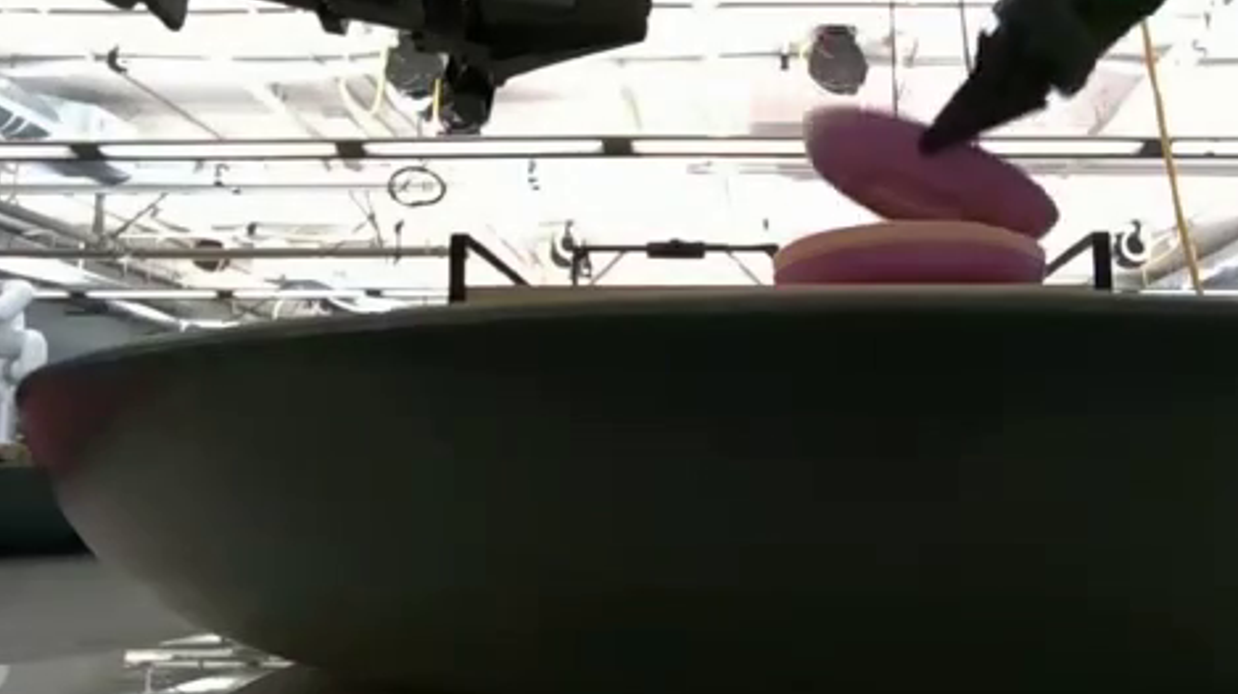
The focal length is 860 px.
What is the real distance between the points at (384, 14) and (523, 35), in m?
0.061
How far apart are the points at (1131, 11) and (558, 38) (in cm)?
30.8
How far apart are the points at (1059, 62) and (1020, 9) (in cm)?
3.2
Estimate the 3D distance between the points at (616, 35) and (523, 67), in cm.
4.7
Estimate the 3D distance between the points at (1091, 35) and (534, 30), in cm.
26.7
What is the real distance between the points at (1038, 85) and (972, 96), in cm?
4.1
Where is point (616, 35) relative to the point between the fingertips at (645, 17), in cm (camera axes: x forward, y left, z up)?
0.5, 1.4, -0.7
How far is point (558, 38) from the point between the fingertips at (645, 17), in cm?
4.3
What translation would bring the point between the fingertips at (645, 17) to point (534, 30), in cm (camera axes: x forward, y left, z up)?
0.3, 5.3, -0.5
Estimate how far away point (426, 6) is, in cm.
37.6
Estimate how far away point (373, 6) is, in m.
0.376
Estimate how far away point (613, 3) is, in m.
0.385
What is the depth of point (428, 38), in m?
0.394
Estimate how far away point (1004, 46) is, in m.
0.476
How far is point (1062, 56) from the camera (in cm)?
41.9
